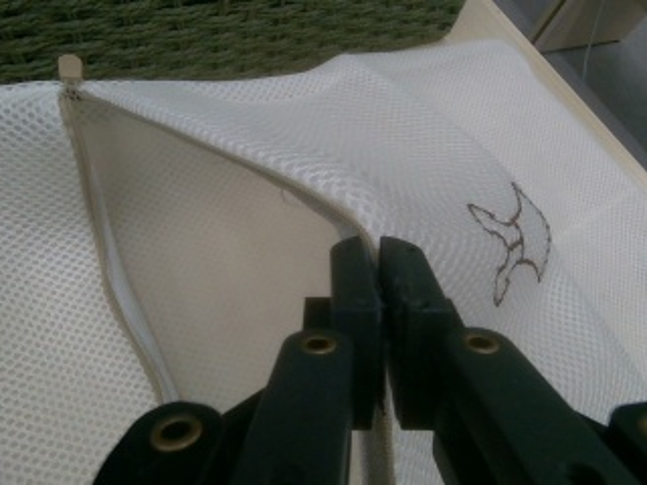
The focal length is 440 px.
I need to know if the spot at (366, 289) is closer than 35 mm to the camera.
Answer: nope
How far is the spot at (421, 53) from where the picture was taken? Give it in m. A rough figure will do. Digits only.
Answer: 0.37
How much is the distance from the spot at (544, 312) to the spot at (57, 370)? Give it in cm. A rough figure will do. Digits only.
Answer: 24
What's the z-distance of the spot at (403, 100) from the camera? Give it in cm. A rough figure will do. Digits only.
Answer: 28
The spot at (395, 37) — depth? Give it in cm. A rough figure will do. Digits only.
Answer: 35
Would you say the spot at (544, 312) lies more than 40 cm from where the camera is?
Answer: nope
